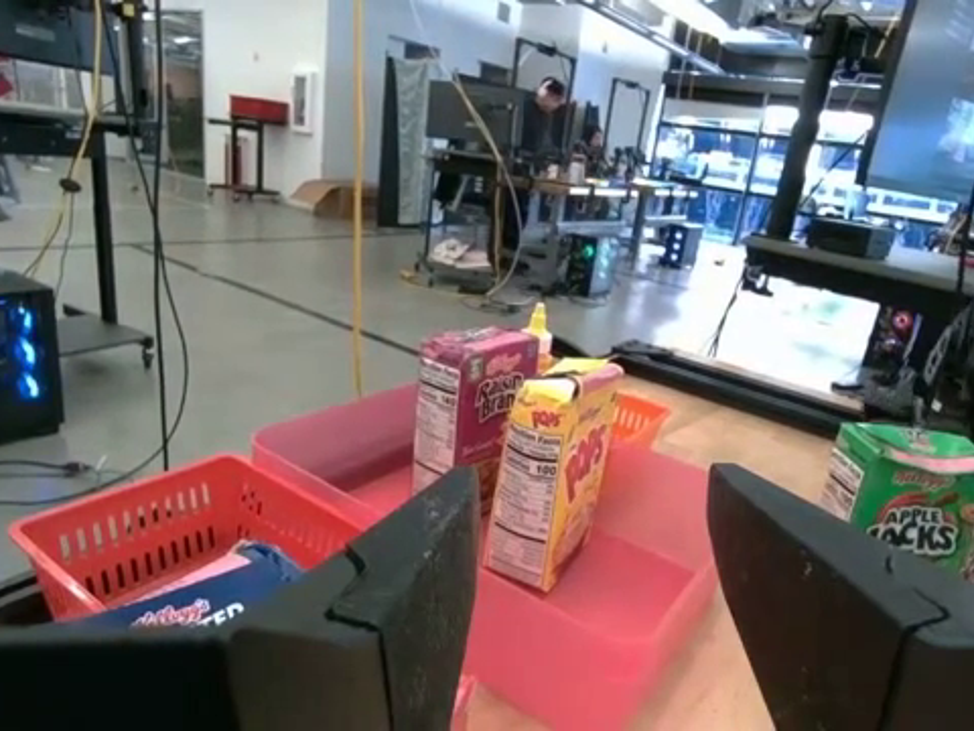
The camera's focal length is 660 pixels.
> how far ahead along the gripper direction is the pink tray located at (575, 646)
approx. 118 mm
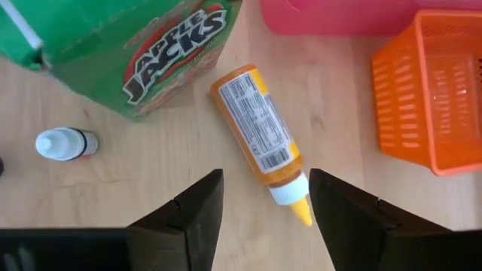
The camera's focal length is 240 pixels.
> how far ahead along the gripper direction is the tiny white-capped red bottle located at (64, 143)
approx. 17 mm
